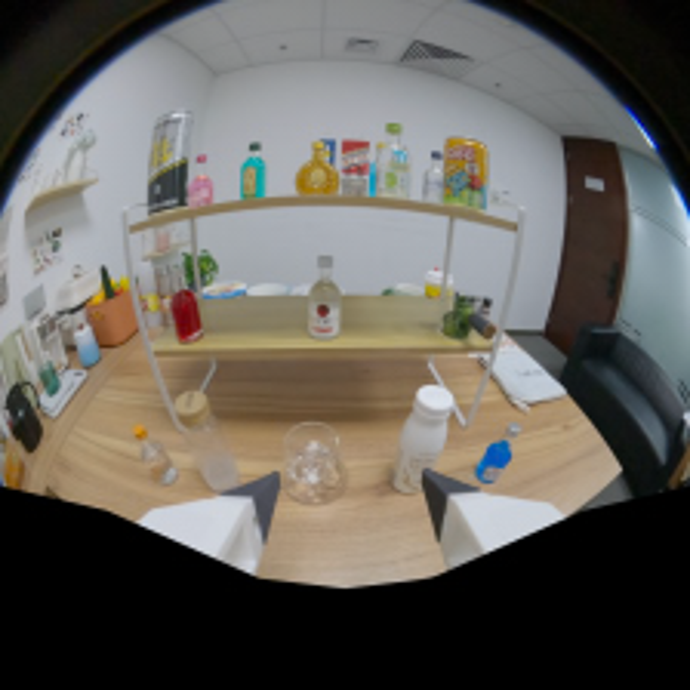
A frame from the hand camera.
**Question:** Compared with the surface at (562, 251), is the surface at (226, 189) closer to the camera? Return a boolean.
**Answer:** True

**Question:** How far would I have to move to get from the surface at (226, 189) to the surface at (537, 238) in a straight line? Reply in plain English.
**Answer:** That's roughly 2.89 m.

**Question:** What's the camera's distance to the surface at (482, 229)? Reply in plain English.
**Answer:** 1.98 m from the camera.

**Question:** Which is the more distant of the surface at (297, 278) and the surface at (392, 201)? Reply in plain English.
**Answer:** The surface at (297, 278) is deeper.

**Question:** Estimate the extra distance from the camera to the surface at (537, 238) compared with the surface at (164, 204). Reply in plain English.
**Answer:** The surface at (537, 238) sits 1.80 m further back.

